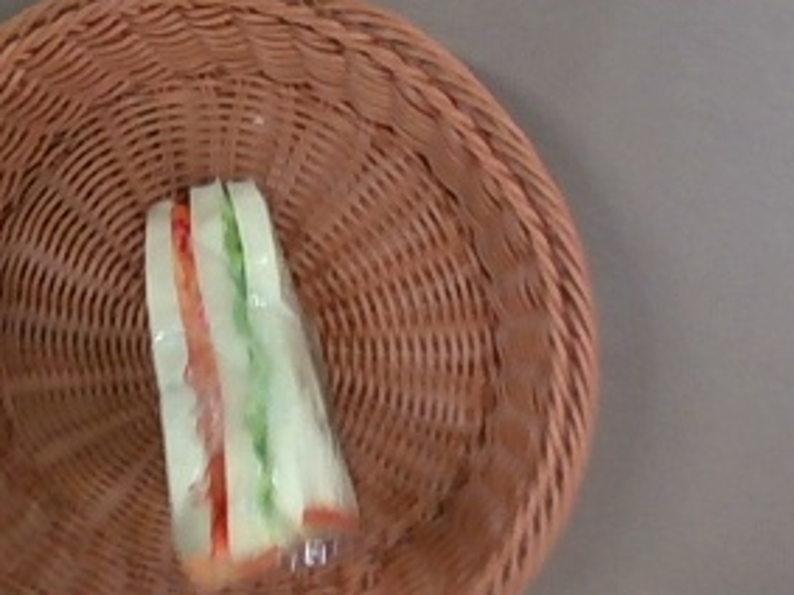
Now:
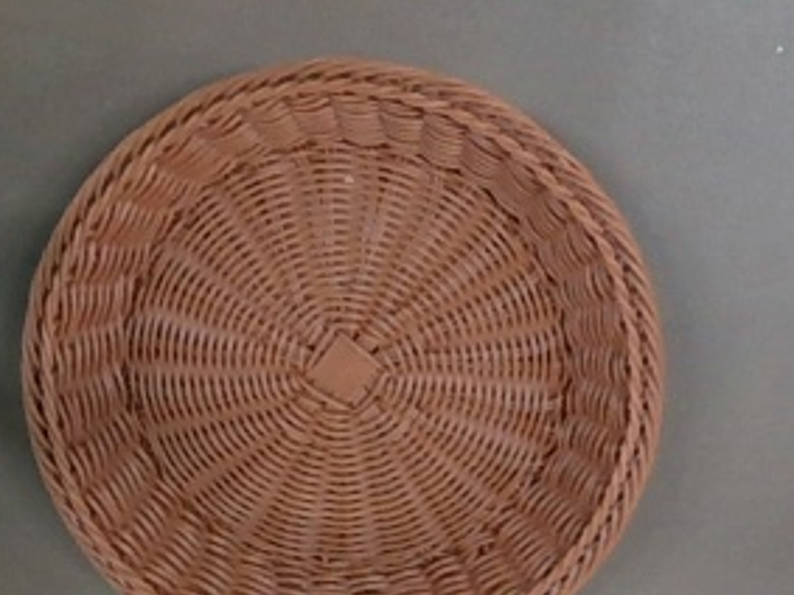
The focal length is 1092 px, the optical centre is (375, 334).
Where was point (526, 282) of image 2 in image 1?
[455, 273]
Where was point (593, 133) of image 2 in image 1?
[563, 105]
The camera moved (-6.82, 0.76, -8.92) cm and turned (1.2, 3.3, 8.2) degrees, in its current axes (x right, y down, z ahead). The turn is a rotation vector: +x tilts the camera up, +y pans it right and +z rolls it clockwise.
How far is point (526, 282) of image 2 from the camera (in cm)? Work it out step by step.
Same point in image 1: (455, 273)
Lens distortion: small
With the camera's turn undone = (455, 273) rotated by (-1.2, -3.3, -8.2) degrees = (384, 290)
Disparity in x = 384 - 526 = -142 px
Pixels from centre = 384 - 375 = 9 px
Depth = (focal length * move right - pixels from centre * move ahead) / disparity = (1092 * (-6.82) - 9 * (-8.92)) / (-142) = (-7447.44 - (-80.28)) / (-142) = -7367.16 / (-142) = 51.9 cm
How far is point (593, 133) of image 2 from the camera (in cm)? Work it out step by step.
Same point in image 1: (563, 105)
Lens distortion: small
With the camera's turn undone = (563, 105) rotated by (-1.2, -3.3, -8.2) degrees = (466, 111)
Disparity in x = 466 - 593 = -127 px
Pixels from centre = 466 - 375 = 91 px
Depth = (focal length * move right - pixels from centre * move ahead) / disparity = (1092 * (-6.82) - 91 * (-8.92)) / (-127) = (-7447.44 - (-811.72)) / (-127) = -6635.72 / (-127) = 52.2 cm
